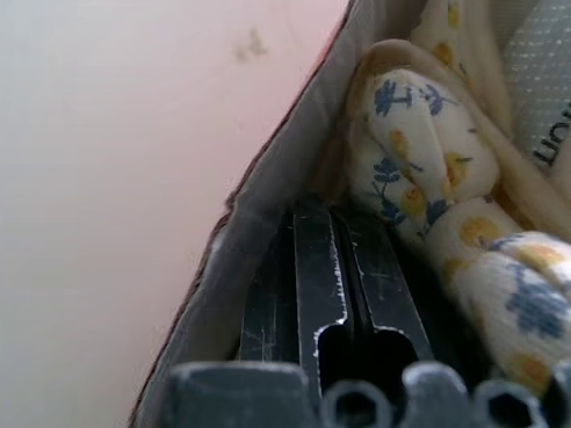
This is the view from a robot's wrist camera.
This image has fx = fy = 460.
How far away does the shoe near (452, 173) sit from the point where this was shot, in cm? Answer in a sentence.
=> Measured from the camera, the shoe near (452, 173) is 7 cm away.
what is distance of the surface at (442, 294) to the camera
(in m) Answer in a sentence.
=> Relative to the camera, the surface at (442, 294) sits at a depth of 0.07 m.
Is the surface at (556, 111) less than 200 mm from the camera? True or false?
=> true
